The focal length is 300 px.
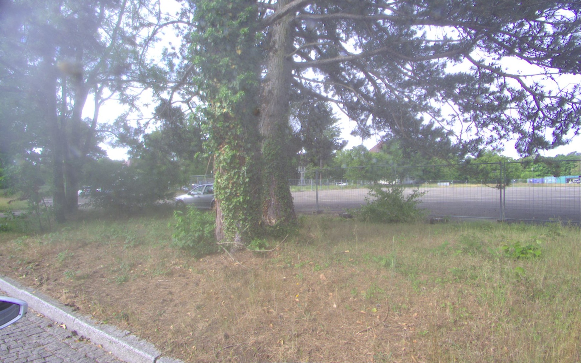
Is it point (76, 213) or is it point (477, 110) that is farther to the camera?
point (76, 213)

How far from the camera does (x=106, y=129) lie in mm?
13054

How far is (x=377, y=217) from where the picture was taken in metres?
9.90

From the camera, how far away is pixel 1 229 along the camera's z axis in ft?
27.9

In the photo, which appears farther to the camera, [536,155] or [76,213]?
[76,213]

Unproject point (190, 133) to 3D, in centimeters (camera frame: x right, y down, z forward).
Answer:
(-391, -202, 1160)

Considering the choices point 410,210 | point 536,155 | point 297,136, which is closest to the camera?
point 536,155

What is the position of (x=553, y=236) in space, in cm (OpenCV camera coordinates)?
(503, 90, 569)

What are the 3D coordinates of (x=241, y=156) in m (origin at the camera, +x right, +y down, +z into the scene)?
(-0.78, -0.46, 4.75)

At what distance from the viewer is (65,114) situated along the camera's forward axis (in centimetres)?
1179

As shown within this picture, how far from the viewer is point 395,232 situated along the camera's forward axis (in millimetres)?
6723

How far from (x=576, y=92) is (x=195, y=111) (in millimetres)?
7830

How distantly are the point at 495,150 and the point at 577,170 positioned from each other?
3.69 meters

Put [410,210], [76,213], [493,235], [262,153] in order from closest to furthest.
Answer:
1. [262,153]
2. [493,235]
3. [410,210]
4. [76,213]

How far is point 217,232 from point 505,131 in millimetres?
7919

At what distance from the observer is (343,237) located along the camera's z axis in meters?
6.25

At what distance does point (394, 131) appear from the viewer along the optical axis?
13579 millimetres

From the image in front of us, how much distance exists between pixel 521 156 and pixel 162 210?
12413 millimetres

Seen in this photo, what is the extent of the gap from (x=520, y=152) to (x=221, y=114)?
8.53 m

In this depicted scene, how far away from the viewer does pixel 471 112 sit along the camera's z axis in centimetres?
801

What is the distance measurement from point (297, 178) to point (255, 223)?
9726 millimetres

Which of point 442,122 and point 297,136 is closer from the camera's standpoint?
point 442,122

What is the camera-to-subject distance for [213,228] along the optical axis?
16.5 ft
